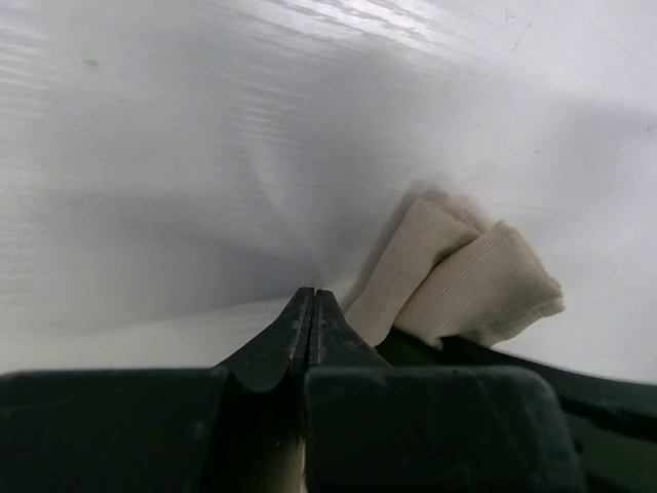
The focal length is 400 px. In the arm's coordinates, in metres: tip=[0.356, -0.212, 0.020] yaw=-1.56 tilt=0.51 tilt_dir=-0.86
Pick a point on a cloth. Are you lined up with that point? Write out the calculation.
Cloth: at (448, 276)
Going straight down, the gripper lands at: (307, 282)
Gap right in the image ≈ 0.046 m
Gap up in the image ≈ 0.008 m
Image right, in the arm's axes = (cos(yaw), sin(yaw)) = (cos(-1.56), sin(-1.56)) = (0.011, -1.000)
Image up, in the arm's axes = (-sin(yaw), cos(yaw)) = (1.000, 0.011)
Move = gap right × image right + gap up × image up = 0.046 × (0.011, -1.000) + 0.008 × (1.000, 0.011) = (0.009, -0.046) m
Target = tip + move = (0.356, -0.212) + (0.009, -0.046) = (0.365, -0.258) m
Distance to move = √(0.009² + (-0.046)²) = 0.047 m
Lined up (within 0.02 m)? 0.047 ≥ 0.02, so no
